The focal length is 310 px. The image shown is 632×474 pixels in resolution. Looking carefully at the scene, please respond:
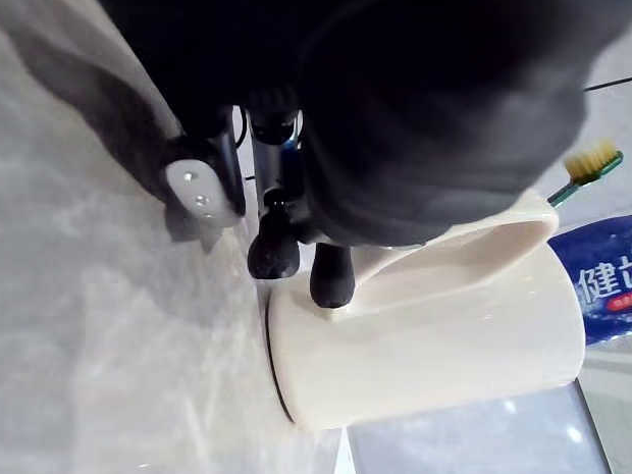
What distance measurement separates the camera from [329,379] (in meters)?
0.121

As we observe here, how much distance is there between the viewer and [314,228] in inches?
3.74

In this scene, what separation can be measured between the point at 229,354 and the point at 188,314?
0.073ft

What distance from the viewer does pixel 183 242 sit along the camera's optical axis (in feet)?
0.252

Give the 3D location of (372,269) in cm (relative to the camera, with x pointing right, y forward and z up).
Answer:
(2.3, 12.3, -1.3)

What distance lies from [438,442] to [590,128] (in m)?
0.510

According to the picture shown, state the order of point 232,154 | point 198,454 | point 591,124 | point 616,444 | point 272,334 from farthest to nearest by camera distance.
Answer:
point 591,124 > point 616,444 > point 272,334 > point 232,154 > point 198,454

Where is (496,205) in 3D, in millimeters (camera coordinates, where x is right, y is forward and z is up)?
(39, 65, 7)

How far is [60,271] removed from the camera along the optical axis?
0.042 m

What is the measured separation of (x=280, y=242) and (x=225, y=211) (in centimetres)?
2.2

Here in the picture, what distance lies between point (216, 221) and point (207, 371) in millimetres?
41

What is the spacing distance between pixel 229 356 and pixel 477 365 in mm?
93

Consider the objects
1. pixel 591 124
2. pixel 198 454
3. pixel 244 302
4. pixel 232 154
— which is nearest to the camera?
pixel 198 454

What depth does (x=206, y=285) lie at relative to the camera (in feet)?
0.269

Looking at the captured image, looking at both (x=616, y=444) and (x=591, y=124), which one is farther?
(x=591, y=124)

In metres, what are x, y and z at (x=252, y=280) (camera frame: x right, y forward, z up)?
(-0.024, 0.119, -0.017)

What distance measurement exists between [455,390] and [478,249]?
0.057m

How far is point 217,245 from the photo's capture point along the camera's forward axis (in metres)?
0.096

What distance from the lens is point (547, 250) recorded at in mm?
120

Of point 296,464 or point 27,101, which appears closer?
point 27,101

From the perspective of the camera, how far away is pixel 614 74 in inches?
18.67

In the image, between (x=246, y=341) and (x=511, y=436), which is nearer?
(x=246, y=341)

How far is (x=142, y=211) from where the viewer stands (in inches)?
2.48
